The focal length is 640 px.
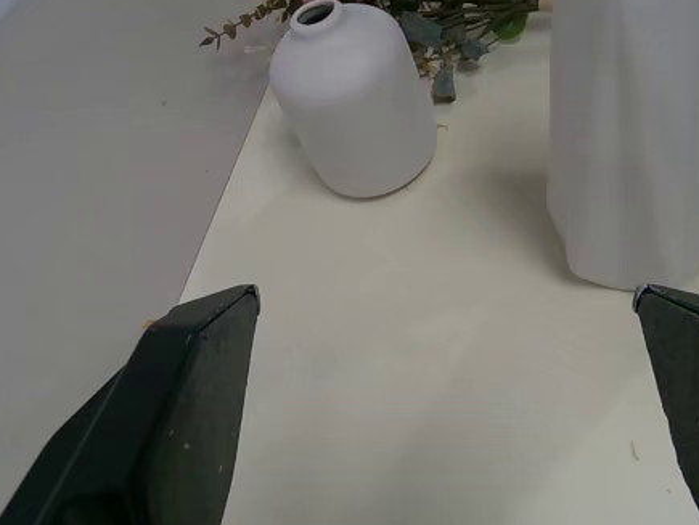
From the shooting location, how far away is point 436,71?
39.8cm

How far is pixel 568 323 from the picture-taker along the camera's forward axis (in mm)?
278

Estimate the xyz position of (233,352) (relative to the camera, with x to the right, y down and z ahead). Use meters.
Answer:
(-0.016, 0.013, 0.091)

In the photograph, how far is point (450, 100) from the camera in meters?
0.390

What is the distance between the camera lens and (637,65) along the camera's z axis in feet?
0.634

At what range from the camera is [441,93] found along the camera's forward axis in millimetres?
390

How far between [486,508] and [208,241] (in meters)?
0.237

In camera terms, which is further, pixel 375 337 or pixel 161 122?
pixel 161 122

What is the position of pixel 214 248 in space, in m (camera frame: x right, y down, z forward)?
(-0.082, -0.009, 0.396)

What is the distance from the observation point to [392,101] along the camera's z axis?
0.322 m

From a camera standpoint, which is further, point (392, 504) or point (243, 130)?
point (243, 130)

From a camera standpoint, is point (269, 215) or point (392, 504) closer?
point (392, 504)

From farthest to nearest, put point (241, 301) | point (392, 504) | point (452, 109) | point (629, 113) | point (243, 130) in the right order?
point (243, 130) → point (452, 109) → point (392, 504) → point (629, 113) → point (241, 301)

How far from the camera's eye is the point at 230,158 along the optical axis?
443 mm

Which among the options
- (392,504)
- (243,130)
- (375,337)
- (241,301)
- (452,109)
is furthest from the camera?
(243,130)

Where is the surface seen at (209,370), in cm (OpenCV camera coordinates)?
(-1.7, 1.3, 7.9)

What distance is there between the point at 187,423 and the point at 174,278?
0.335m

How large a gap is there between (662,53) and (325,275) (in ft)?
0.678

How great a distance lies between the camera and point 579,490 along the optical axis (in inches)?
9.35

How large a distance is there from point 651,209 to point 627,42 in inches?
2.88

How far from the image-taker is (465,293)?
0.308 meters

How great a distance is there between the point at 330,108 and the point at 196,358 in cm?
25.5

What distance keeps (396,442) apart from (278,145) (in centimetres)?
22.8
